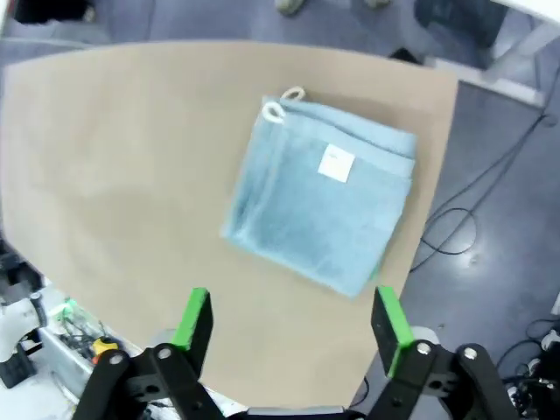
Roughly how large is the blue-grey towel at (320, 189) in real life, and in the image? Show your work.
Physical size: about 18.5 cm
Endpoints: (293, 270), (346, 113)
Size in pixels = sqrt((346 - 293)^2 + (270 - 113)^2) = 166 px
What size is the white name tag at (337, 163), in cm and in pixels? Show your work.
Physical size: about 3.3 cm
Endpoints: (322, 157), (350, 169)
Size in pixels = sqrt((350 - 322)^2 + (169 - 157)^2) = 30 px
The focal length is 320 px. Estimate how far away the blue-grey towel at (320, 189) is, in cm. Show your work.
Distance = focal length * physical size / size in pixels = 320 * 18.5 / 166 = 35.7 cm
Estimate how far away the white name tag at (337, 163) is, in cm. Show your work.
Distance = focal length * physical size / size in pixels = 320 * 3.3 / 30 = 35.2 cm
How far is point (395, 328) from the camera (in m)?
0.109
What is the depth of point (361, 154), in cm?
32.1
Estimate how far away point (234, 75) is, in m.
0.398
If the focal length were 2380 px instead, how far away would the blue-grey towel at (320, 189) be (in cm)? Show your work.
Distance = focal length * physical size / size in pixels = 2380 * 18.5 / 166 = 265.2 cm
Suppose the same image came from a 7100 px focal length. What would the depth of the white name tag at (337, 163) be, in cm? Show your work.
Distance = focal length * physical size / size in pixels = 7100 * 3.3 / 30 = 781.0 cm
